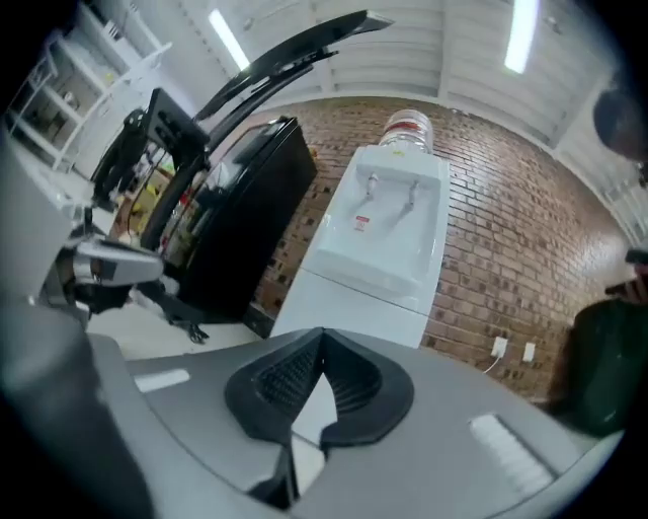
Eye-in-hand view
**Has the dispenser located at (x=376, y=252) got more than 20 centimeters of space between it and the camera? True or false?**
True.

**Need to know if the surface at (x=324, y=147) is further from the camera than the surface at (x=239, y=175). True or false?**
True.

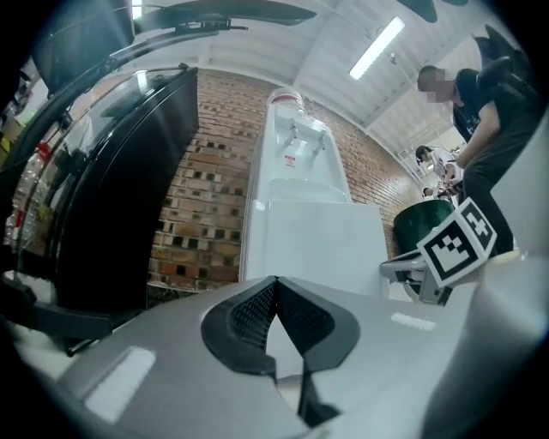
**Has the surface at (x=230, y=116) got more than 37 centimeters of space between it and the camera? True or false?**
True.

**Need to know if the surface at (x=310, y=138) is further from the camera than the surface at (x=202, y=136). True or false?**
False.

